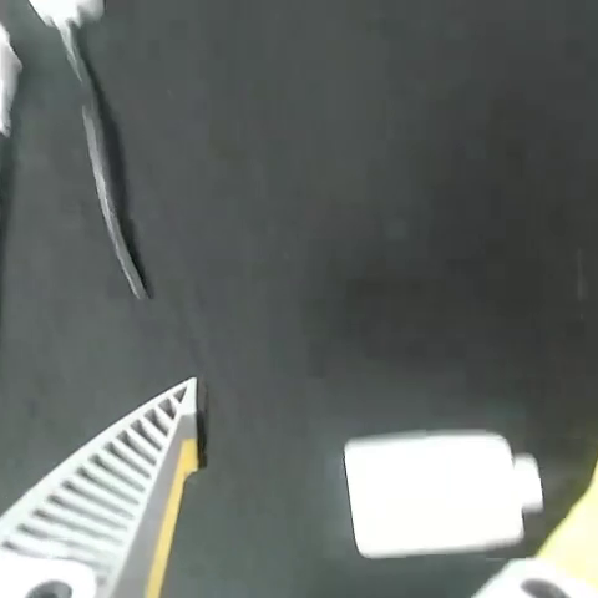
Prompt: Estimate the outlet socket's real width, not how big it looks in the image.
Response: 0.038m.

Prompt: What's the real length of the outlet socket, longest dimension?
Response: 0.062m.

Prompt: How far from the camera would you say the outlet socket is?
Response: 0.188m.

